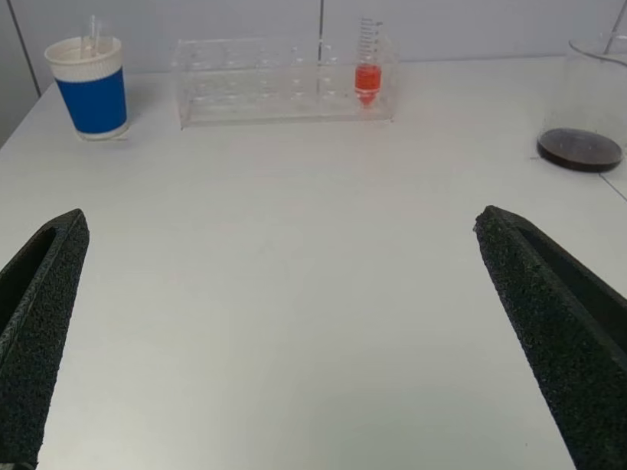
[request] please estimate depth for the spot at pixel (26, 47)
(in millimeters) Return JSON.
[reply] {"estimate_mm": 639}
[request] Find the red tube and give the pixel. Return JSON.
[reply] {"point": [367, 80]}
[request] Need depth of the spot at pixel (309, 465) from the camera. (in millimeters) Return JSON.
[reply] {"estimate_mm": 263}
